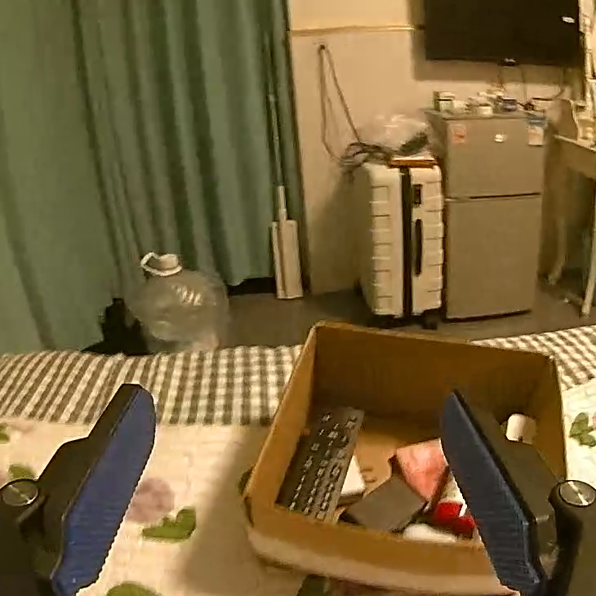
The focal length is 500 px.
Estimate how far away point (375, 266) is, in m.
1.816
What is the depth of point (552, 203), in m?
2.017
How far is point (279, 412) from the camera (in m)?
0.358
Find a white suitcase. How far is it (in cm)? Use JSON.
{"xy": [400, 240], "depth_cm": 177.9}
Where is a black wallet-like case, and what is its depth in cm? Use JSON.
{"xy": [385, 503], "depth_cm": 35.4}
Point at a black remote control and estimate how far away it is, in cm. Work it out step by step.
Pixel: (324, 460)
Edge pixels: (295, 453), (350, 468)
Span in the image = sqrt((350 - 295)^2 + (468 - 453)^2) = 57 px
Real span ≈ 4.7 cm
Depth = focal length * real span / span in the image = 500 * 4.7 / 57 = 41.2 cm
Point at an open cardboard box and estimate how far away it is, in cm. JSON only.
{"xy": [400, 371], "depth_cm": 43.9}
